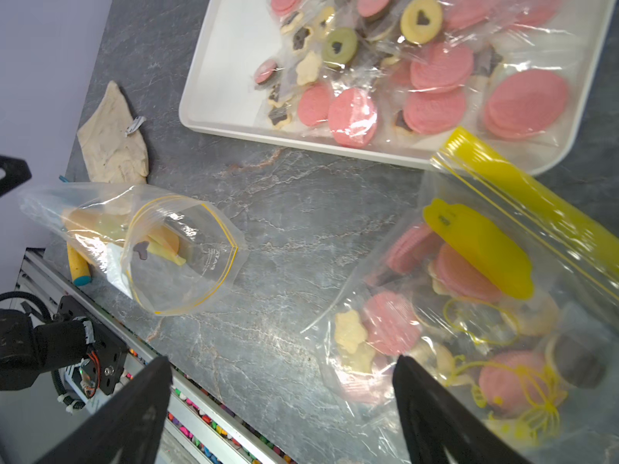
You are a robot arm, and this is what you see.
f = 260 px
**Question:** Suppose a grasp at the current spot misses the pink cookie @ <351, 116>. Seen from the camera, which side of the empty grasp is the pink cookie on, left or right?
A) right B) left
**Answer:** A) right

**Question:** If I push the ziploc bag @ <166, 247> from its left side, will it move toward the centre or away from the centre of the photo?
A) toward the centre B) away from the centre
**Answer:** A) toward the centre

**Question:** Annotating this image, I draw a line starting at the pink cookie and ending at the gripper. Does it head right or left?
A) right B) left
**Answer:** B) left

